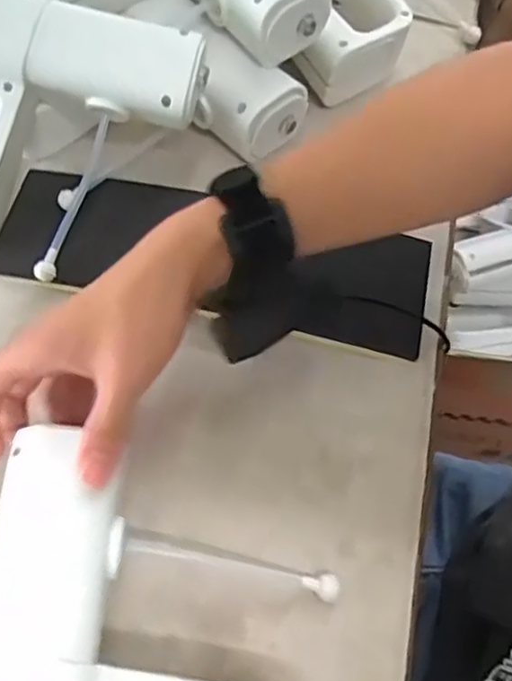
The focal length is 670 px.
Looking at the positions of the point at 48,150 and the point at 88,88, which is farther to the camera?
the point at 48,150

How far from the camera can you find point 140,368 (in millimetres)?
320

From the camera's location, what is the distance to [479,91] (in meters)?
0.353

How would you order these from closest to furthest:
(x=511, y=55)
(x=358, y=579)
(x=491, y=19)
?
(x=511, y=55), (x=358, y=579), (x=491, y=19)

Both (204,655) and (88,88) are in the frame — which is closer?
(204,655)

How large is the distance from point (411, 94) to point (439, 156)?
0.122ft

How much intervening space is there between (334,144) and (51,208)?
21.4 cm

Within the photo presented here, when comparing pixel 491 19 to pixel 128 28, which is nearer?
pixel 128 28

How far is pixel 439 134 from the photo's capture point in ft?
1.192

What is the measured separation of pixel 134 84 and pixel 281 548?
0.305 meters

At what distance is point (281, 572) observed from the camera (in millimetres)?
380

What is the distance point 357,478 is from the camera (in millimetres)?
406

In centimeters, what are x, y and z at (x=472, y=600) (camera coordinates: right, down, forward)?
(13.4, 16.1, 43.0)

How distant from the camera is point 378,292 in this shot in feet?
1.324

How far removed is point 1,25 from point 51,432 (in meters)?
0.264

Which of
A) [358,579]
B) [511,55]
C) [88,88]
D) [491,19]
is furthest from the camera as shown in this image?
[491,19]

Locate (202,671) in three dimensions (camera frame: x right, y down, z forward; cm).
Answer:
(-2.9, 17.6, 36.2)

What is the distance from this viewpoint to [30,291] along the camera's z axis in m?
0.449

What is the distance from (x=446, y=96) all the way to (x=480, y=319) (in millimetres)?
660

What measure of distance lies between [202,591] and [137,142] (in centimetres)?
33.0

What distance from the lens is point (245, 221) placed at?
33.0cm

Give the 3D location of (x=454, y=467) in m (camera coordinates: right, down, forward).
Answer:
(0.161, 0.103, 0.561)

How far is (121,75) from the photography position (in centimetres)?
42.3
